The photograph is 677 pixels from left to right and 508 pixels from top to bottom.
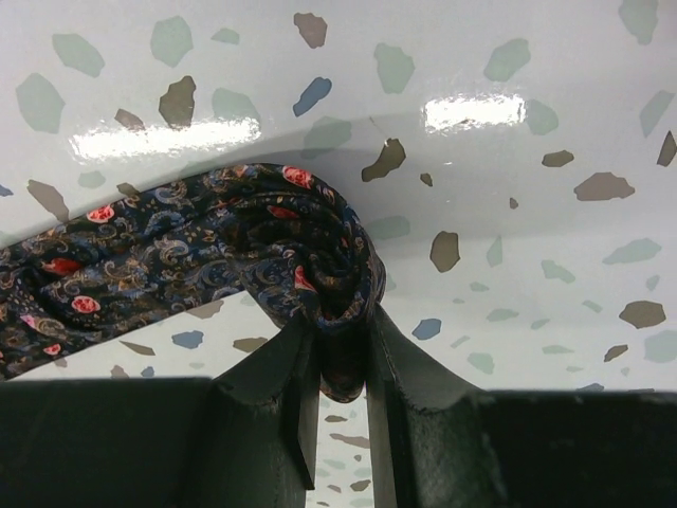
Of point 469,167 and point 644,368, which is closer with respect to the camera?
point 469,167

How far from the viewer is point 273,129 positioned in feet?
0.475

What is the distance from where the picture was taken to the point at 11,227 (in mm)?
177

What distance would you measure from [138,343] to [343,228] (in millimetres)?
141

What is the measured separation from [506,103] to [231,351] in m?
0.171

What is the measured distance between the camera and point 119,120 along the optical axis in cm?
14.6

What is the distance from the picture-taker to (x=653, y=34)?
0.396 feet

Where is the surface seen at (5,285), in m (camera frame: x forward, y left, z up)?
(0.182, 0.151, -0.011)

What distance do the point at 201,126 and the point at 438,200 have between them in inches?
3.55

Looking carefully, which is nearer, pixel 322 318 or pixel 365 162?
pixel 322 318

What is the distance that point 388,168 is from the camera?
5.96 inches

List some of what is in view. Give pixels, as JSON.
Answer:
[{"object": "tie", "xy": [212, 254]}]

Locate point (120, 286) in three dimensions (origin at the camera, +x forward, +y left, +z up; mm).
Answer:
(178, 98, -11)

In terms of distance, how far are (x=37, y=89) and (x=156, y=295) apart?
8.8 cm

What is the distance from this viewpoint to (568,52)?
0.125 metres

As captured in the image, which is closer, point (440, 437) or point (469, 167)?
point (440, 437)

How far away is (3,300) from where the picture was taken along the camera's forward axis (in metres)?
0.187

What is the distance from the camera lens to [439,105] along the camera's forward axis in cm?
13.7
